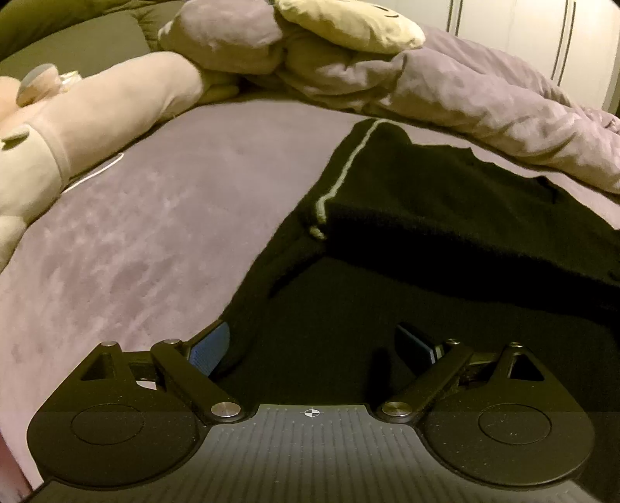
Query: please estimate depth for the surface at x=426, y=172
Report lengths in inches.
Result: 9.9 in
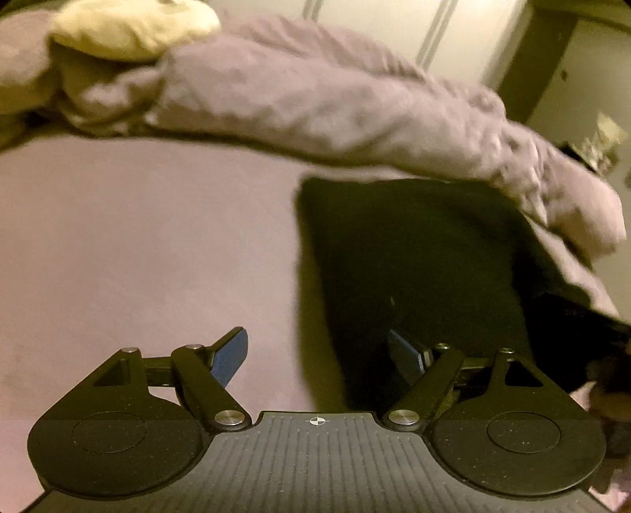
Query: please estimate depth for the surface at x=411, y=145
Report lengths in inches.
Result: 17.2 in
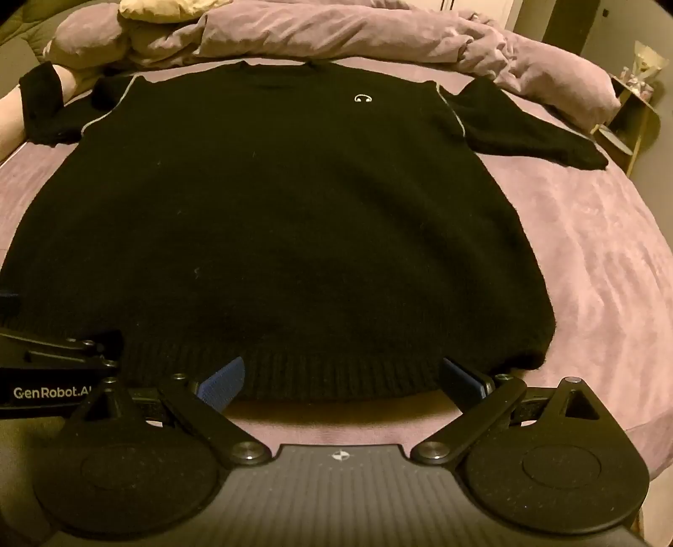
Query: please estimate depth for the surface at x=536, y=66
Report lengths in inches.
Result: 20.4 in
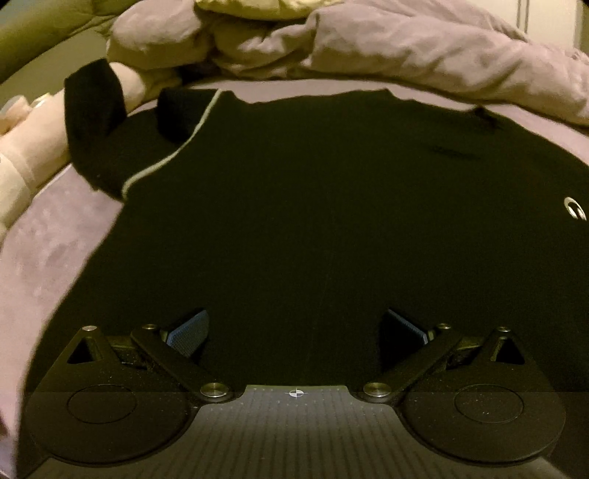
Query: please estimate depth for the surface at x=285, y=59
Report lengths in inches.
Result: 16.8 in
